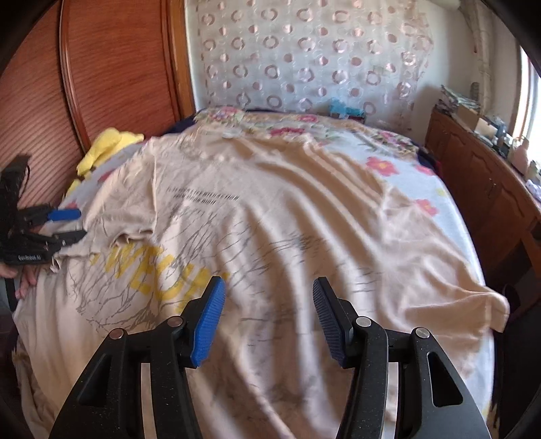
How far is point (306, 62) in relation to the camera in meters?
1.392

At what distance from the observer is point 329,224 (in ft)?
0.633

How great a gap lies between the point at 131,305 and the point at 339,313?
0.162 meters

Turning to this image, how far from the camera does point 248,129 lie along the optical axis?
1061mm

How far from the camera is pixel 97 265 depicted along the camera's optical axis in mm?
170

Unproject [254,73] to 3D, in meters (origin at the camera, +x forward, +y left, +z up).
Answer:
(1.573, 0.132, 1.497)

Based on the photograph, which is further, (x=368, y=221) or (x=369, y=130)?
(x=369, y=130)

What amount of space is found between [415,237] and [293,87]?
77.06 inches

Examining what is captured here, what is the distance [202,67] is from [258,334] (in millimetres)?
2375

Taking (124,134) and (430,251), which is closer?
(430,251)

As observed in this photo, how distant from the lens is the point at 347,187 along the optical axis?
22.3 cm

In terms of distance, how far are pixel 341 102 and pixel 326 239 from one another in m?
1.901

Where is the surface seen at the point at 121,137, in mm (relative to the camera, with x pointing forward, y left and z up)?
(506, 478, 303)

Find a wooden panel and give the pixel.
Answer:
(111,67)

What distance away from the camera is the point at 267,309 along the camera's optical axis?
0.463 ft

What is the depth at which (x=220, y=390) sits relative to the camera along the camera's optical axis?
0.100 metres

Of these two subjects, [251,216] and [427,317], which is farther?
[251,216]

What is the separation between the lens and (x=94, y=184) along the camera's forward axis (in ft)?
0.984
